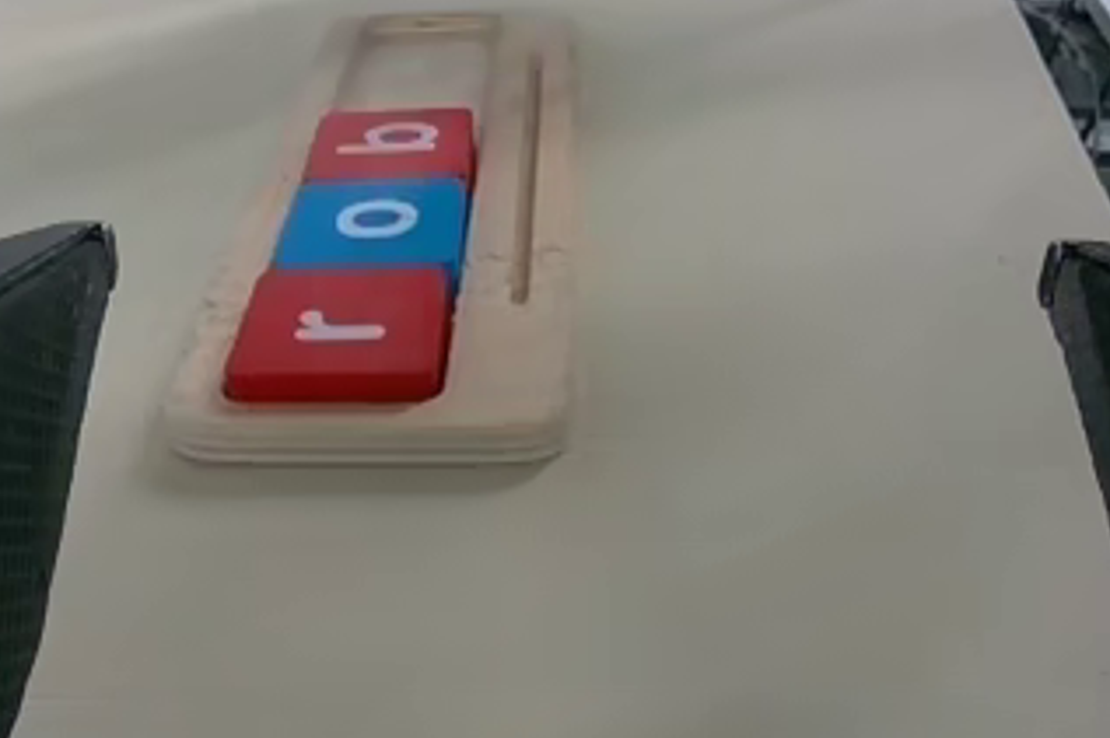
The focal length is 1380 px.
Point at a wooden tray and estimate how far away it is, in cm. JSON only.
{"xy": [505, 64], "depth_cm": 30.0}
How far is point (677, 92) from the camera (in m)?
0.298
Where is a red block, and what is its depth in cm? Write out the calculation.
Position in the image: (327, 334)
Edges: (236, 337), (449, 337)
Size in pixels = 449 - 236 = 213 px
Actual size ≈ 3.2 cm
Depth = focal length × actual size / size in pixels = 1380 × 3.2 / 213 = 20.7 cm
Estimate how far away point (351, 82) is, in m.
0.305
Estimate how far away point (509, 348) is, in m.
0.204
